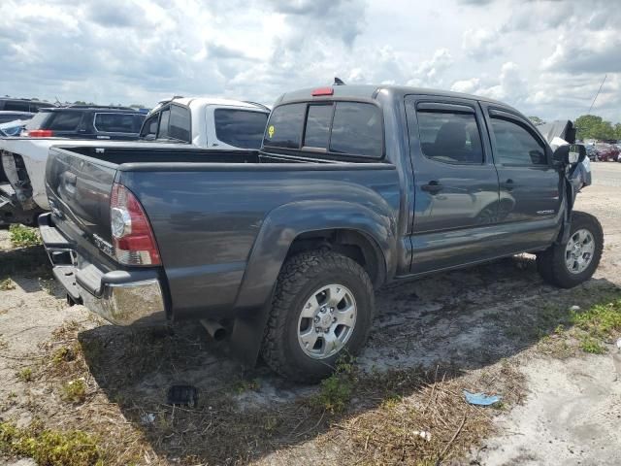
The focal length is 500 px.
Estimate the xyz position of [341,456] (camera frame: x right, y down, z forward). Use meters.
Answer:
(0.16, 1.17, 2.63)

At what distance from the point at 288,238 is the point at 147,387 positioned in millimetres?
1317

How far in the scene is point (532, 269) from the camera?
5.95 meters

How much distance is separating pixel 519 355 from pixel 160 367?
263 centimetres

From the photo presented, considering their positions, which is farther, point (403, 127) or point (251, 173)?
point (403, 127)

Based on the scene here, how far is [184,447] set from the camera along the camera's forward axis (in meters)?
2.62

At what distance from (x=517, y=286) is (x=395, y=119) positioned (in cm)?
275

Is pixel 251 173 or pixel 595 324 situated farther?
pixel 595 324

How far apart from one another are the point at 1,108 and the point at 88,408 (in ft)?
64.8

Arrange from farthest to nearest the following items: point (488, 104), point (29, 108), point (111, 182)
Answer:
point (29, 108) > point (488, 104) > point (111, 182)

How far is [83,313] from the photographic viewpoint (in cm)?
423

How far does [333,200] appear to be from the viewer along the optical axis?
315cm

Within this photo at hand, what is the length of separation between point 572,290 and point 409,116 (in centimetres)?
299

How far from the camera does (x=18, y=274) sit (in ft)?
17.1

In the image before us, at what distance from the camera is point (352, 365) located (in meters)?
3.33

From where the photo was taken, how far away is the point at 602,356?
3.88 metres

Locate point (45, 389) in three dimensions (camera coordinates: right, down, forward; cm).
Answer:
(-164, 97, 310)

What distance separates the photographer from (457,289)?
206 inches

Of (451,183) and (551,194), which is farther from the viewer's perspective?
(551,194)

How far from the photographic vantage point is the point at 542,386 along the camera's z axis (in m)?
3.42

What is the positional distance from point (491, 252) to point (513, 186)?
0.61 meters

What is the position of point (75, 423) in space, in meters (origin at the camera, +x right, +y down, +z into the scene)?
(-1.30, 1.05, 2.78)

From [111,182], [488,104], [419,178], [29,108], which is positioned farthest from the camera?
[29,108]
